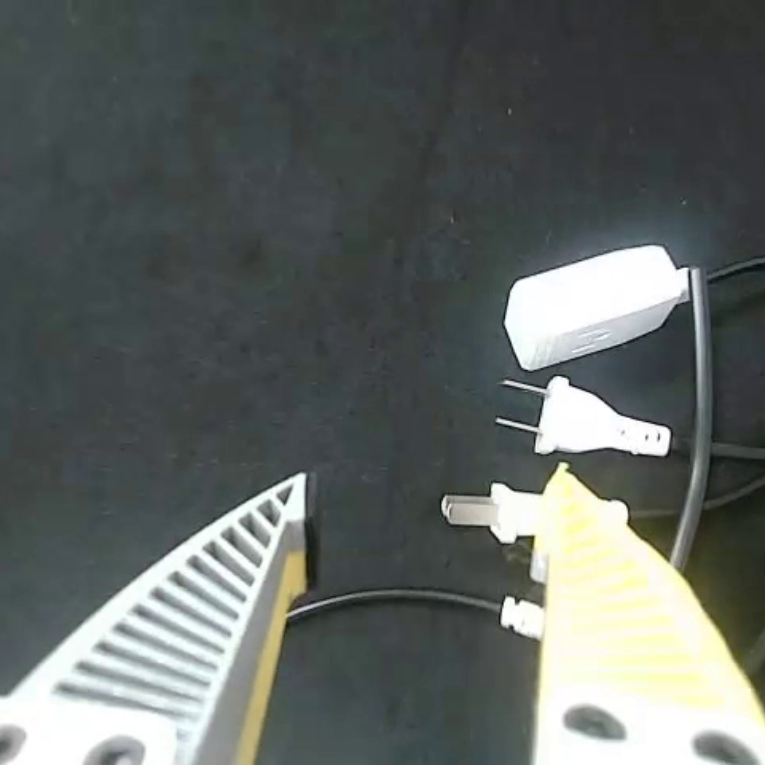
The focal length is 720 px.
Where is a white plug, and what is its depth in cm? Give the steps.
Position in the image: (579, 309)
Endpoints: (508, 330), (688, 276)
Span in pixels = sqrt((688 - 508)^2 + (330 - 276)^2) = 188 px
True span: about 5.6 cm
Distance from the camera = focal length * true span / span in pixels = 720 * 5.6 / 188 = 21.4 cm
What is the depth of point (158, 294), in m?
0.263
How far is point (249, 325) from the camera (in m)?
0.255
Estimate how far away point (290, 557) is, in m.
0.113
